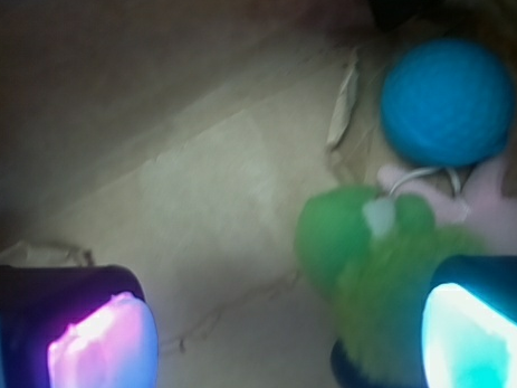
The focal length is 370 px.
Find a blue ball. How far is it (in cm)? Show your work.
Position in the image: (448, 94)
Opposite edges: (381, 102), (514, 102)
Size in pixels = 514 − 381 = 133 px
Real size ≈ 3.9 cm
Distance from the camera = focal length × real size ÷ size in pixels = 370 × 3.9 ÷ 133 = 10.8 cm
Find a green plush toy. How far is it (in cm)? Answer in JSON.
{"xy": [371, 248], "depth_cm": 9.3}
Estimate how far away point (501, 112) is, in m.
0.104
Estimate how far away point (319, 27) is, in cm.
14.3
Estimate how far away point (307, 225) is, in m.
0.107
